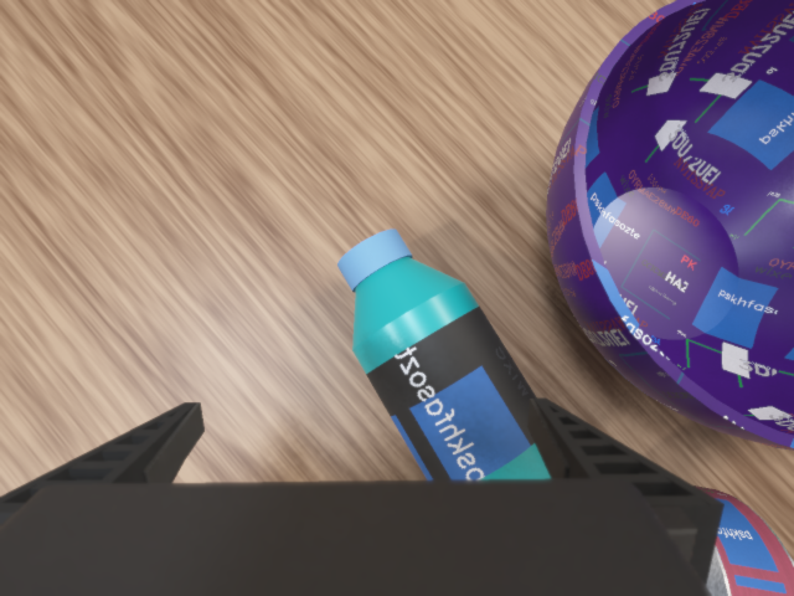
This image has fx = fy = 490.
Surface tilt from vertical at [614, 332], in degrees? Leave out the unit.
2
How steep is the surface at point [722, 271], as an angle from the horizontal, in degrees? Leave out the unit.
0
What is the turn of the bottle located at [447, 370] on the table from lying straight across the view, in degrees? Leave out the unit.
59
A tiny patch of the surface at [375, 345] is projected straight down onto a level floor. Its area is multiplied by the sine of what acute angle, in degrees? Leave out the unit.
42
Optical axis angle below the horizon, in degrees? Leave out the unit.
77
